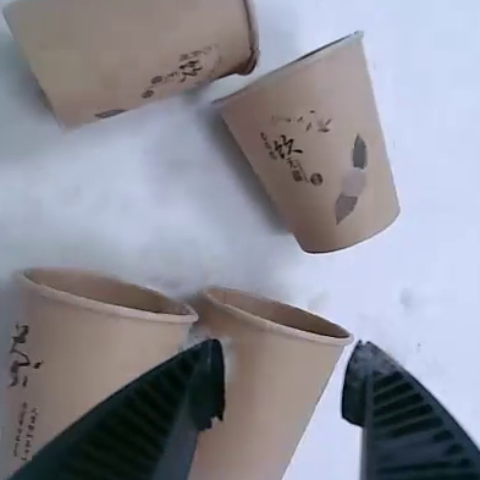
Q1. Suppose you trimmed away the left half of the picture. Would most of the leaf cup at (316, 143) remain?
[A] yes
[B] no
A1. A

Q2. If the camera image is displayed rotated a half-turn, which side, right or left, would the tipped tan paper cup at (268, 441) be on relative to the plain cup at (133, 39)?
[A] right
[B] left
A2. B

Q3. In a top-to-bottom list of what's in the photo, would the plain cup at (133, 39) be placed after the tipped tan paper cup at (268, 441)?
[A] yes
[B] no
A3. B

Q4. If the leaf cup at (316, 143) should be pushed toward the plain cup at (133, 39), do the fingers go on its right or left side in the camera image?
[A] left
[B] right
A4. B

